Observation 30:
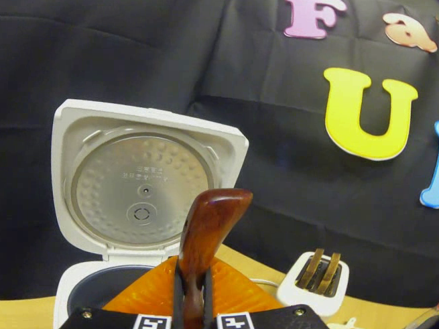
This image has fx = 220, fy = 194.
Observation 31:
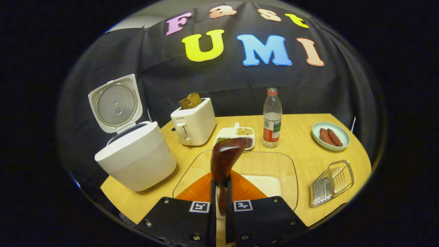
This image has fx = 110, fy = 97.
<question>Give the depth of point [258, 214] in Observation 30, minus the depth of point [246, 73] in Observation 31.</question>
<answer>142 millimeters</answer>
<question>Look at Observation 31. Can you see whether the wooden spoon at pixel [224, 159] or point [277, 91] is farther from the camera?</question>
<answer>point [277, 91]</answer>
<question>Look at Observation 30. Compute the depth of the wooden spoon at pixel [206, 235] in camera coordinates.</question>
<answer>99 millimeters</answer>
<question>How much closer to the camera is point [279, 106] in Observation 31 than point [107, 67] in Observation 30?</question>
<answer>332 millimeters</answer>
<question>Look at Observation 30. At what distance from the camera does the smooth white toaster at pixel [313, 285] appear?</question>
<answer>309 millimeters</answer>
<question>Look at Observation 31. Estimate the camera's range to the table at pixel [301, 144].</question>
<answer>354 millimeters</answer>
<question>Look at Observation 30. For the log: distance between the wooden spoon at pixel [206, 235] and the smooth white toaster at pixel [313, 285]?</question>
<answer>351 millimeters</answer>
